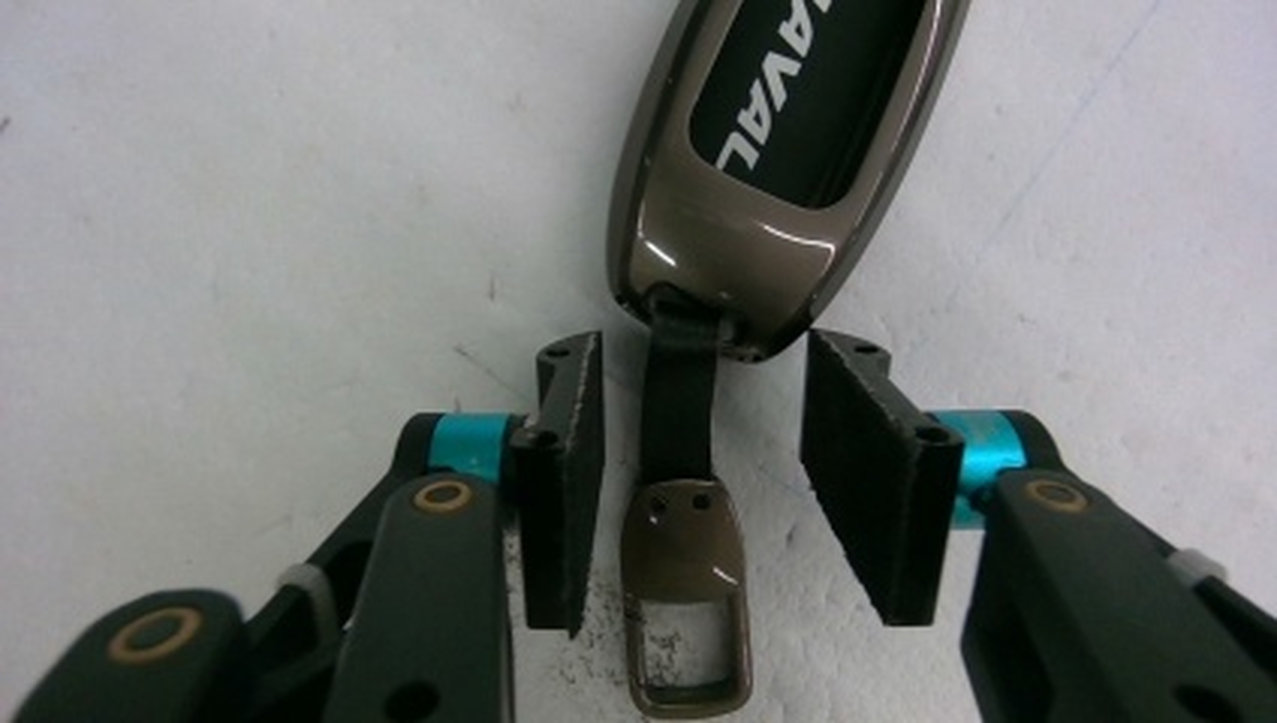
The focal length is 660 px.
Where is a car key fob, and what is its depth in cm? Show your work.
Location: (790, 85)
Endpoints: (641, 93), (889, 195)
Span in the image = √((889 − 641)² + (195 − 93)²) = 268 px
Physical span ≈ 3.7 cm
Depth = focal length × physical span / span in the image = 660 × 3.7 / 268 = 9.1 cm
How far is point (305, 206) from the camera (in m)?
0.108
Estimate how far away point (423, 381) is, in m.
0.110
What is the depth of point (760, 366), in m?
0.110
